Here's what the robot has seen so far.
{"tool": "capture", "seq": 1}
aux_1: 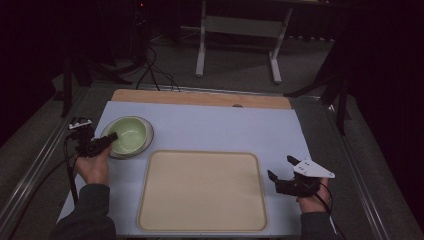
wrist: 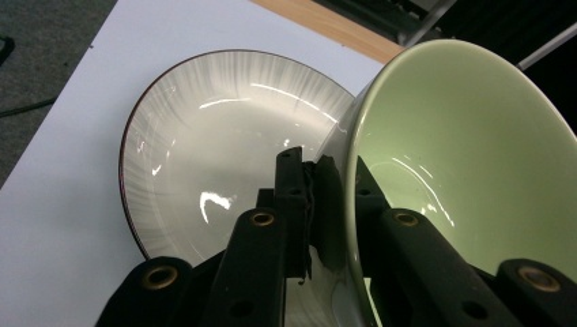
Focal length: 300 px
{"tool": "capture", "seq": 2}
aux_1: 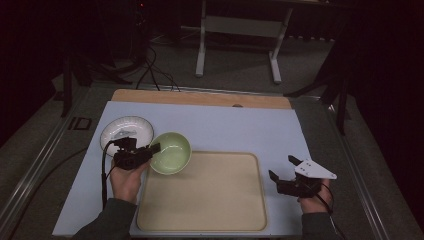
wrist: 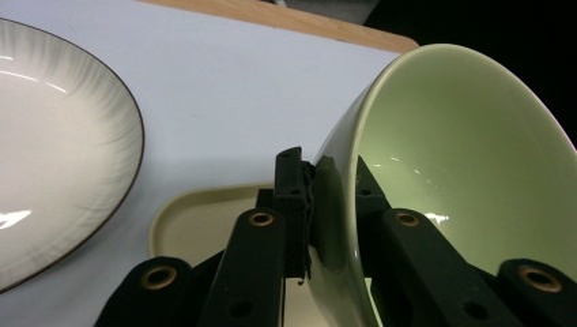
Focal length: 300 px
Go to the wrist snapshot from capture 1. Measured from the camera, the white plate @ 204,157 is 179mm away.
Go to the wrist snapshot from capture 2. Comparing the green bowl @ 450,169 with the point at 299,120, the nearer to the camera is the green bowl @ 450,169.
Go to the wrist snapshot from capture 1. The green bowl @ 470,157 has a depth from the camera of 171mm.
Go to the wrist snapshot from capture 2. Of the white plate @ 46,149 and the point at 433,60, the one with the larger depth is the white plate @ 46,149.
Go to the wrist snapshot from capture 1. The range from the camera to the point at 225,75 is 199mm.
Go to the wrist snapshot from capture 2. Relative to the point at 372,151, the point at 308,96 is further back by 163mm.
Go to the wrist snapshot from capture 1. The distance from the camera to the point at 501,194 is 166mm.
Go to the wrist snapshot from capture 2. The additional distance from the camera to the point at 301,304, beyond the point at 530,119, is 54mm.
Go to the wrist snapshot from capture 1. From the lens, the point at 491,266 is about 162mm away.
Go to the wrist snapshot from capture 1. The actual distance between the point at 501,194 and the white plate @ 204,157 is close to 173mm.
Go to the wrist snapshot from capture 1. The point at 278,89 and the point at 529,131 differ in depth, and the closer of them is the point at 529,131.
